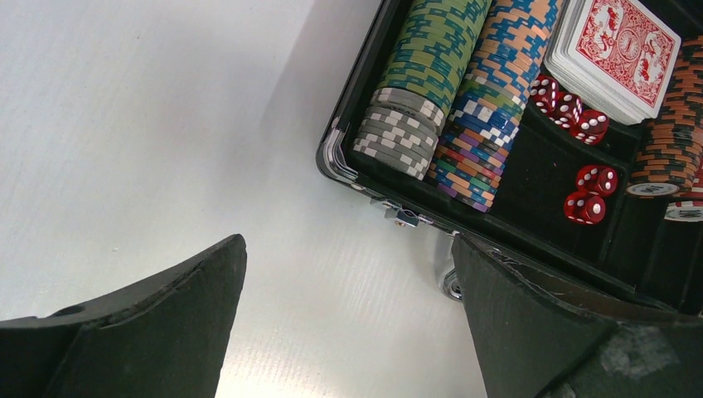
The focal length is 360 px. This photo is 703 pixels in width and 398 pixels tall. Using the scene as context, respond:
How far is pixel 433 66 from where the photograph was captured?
167 mm

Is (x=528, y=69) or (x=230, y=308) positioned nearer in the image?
(x=230, y=308)

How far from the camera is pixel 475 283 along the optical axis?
0.124m

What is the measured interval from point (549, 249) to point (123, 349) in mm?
203

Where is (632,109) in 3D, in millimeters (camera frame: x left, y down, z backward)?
(-187, -60, -236)

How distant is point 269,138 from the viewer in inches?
7.45

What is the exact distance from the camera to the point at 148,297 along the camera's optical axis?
84mm

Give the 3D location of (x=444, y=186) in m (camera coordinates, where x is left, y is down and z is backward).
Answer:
(-0.046, -0.006, -0.179)

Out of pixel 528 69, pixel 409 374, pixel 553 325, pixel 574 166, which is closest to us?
pixel 553 325

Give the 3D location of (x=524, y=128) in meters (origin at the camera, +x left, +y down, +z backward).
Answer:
(-0.112, -0.046, -0.231)

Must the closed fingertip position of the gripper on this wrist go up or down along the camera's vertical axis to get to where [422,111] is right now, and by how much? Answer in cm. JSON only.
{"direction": "up", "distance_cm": 5.9}

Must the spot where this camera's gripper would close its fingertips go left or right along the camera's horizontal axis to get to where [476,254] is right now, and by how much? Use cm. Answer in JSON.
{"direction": "right", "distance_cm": 4.4}

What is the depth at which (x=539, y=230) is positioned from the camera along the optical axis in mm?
238

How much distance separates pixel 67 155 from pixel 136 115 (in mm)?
34

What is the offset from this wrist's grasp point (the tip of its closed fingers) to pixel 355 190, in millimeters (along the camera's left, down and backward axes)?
(-3, -23, -39)

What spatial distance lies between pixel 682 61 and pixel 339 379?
308 millimetres

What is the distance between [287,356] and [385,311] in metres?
0.061

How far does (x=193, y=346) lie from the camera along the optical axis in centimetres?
10.0

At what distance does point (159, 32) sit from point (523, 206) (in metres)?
0.232

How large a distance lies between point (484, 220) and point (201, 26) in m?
0.175

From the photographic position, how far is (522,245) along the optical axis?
197 mm

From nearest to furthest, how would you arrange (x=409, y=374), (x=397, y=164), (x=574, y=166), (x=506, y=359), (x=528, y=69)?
1. (x=506, y=359)
2. (x=397, y=164)
3. (x=528, y=69)
4. (x=409, y=374)
5. (x=574, y=166)

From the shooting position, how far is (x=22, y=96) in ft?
0.511

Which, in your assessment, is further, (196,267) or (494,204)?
(494,204)

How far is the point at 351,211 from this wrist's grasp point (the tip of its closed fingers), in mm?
56

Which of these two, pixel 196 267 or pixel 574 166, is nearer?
pixel 196 267

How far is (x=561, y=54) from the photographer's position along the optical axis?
0.713 feet
